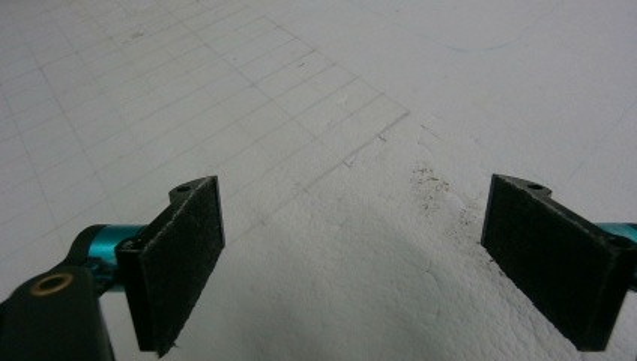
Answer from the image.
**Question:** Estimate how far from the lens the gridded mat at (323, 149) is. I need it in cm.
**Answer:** 16.4 centimeters

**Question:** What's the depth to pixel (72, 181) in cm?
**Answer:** 16.4 centimeters

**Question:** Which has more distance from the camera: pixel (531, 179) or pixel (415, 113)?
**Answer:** pixel (415, 113)

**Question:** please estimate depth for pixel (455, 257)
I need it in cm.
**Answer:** 12.9 centimeters

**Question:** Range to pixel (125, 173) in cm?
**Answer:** 16.4 centimeters

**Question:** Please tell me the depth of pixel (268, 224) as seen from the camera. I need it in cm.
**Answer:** 14.3 centimeters

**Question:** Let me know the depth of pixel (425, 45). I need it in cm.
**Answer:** 20.6 centimeters

